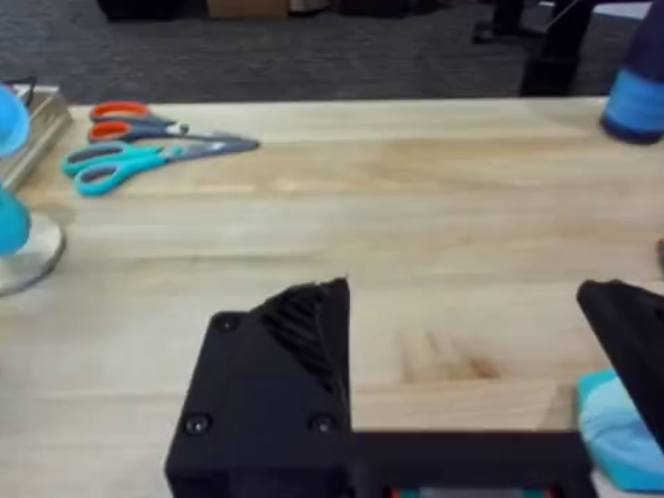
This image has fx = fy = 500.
From this vantage point, how far off is the bag @ (619, 429) in centimeters? 31.2 centimetres
Give me the range from the camera to point (295, 86). In centimeters, please. 252.0 centimetres
Along the viewing direction, how far away is point (358, 230) in centimeters? 49.3 centimetres
Is it more than 60 centimetres from the camera to point (418, 419)? No
Can you tell how far point (432, 58) is from the camera in centimeters? 270.4 centimetres
Looking at this photo, would you say point (25, 183) is nearer to the camera than point (414, 29)? Yes
How far does point (602, 407) lie from the point of view of this shot in centimeters? 31.5 centimetres
